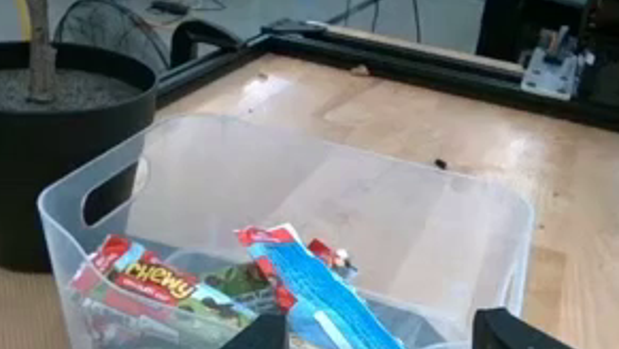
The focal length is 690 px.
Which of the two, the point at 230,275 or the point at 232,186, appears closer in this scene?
the point at 230,275

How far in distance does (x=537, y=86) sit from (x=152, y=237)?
0.471m

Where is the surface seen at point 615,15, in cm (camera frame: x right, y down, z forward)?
(28.7, -14.8, 65.0)

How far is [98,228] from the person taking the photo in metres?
0.330

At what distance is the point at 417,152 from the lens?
0.578m

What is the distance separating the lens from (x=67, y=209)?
298mm

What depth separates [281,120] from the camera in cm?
60.4

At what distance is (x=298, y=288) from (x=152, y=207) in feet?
0.383

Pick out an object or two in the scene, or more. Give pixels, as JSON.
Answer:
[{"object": "clear rectangular plastic tub", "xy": [360, 194]}]

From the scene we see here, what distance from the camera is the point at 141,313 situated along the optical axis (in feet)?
0.888

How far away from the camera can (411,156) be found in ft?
1.861

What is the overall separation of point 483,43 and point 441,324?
878 mm

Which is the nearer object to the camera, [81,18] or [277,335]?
[277,335]

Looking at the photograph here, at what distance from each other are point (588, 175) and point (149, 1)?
324.7 centimetres

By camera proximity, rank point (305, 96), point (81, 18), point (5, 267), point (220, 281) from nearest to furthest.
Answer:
point (220, 281), point (5, 267), point (305, 96), point (81, 18)

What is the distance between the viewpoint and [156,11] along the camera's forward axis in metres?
3.366

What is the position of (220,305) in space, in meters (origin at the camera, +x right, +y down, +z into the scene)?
(-0.039, 0.057, 0.297)

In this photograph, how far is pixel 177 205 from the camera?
39.7cm
